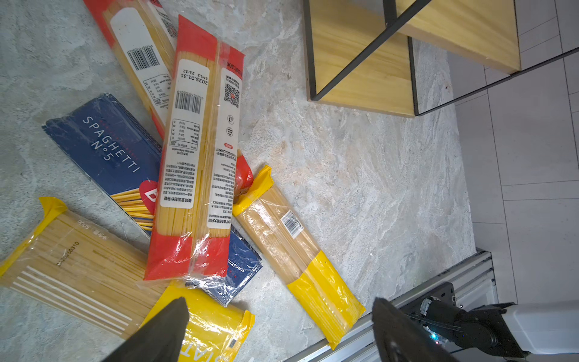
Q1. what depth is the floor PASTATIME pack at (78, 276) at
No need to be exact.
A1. 21 cm.

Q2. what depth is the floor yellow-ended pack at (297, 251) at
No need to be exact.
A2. 32 cm.

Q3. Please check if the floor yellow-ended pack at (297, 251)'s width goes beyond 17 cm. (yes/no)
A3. No.

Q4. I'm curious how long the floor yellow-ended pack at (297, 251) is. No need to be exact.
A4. 28 cm.

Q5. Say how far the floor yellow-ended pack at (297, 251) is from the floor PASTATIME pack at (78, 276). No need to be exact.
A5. 26 cm.

